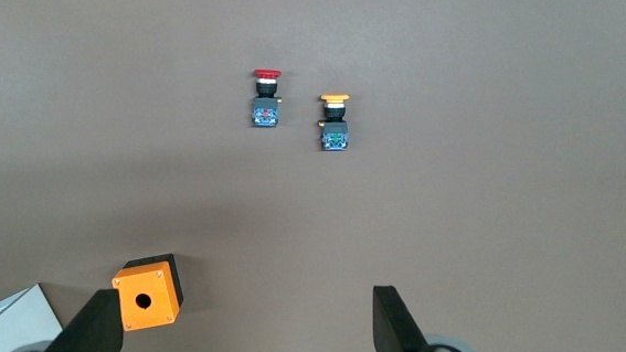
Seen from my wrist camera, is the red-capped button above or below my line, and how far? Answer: up 3.9 inches
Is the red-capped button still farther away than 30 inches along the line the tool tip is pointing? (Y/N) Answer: N
